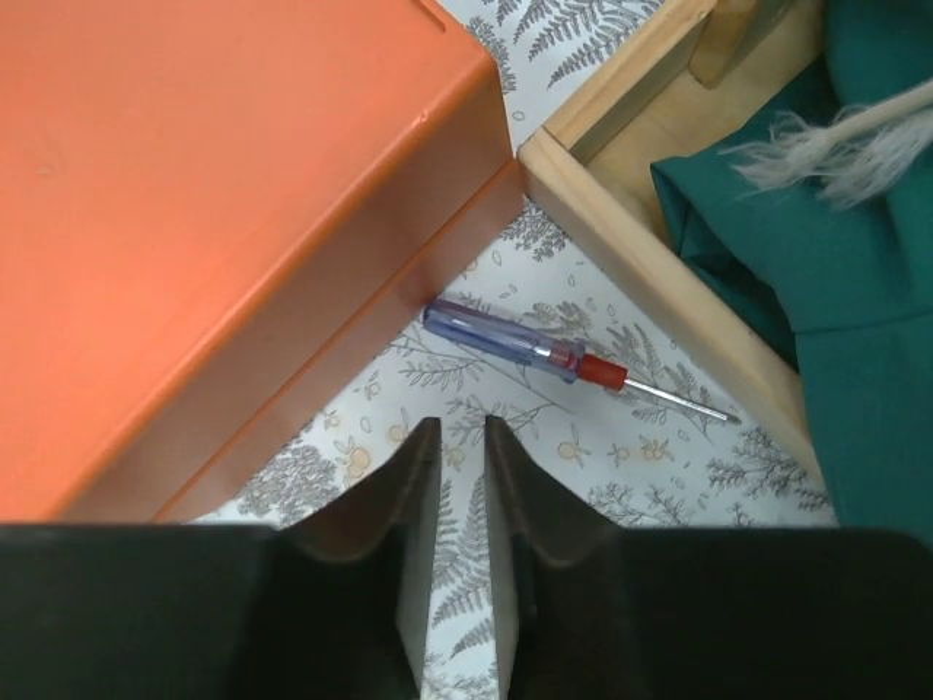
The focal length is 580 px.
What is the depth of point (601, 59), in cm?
29.1
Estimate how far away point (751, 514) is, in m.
0.274
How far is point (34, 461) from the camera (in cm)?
16.8
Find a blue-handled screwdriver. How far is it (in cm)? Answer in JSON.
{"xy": [525, 343], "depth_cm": 27.8}
